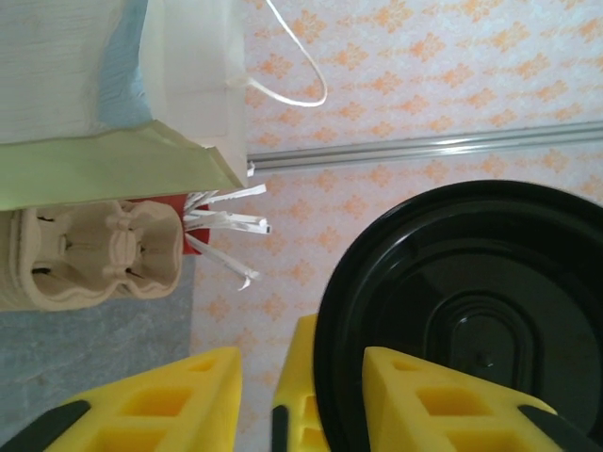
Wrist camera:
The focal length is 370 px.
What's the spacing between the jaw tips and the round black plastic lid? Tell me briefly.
Around 54 millimeters, I'd say.
